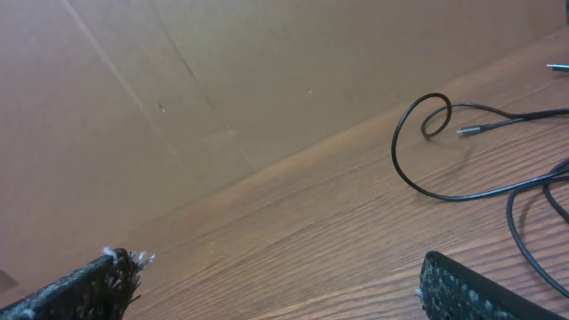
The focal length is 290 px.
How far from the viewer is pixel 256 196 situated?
22.35 inches

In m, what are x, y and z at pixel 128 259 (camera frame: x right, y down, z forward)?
(-0.048, 0.031, 0.089)

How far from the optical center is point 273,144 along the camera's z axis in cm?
64.2

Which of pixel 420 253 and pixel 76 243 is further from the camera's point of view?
pixel 76 243

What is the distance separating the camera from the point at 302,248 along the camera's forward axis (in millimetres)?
377

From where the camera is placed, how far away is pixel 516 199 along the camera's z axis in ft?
0.925

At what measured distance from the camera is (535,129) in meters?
0.347

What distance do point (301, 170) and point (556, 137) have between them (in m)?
0.366

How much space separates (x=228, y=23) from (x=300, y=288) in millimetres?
475

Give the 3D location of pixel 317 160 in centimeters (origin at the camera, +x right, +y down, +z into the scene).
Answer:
(7.0, 0.4, 56.7)

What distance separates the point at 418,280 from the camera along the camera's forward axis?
0.264 metres

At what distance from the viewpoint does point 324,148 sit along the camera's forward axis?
0.596m

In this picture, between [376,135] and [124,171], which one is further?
[124,171]

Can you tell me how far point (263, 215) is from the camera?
0.493 m

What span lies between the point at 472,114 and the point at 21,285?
119.8 cm

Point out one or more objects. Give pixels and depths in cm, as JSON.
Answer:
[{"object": "cardboard wall", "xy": [133, 89], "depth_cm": 60.2}]

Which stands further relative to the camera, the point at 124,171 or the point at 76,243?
the point at 76,243

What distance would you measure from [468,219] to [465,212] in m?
0.011
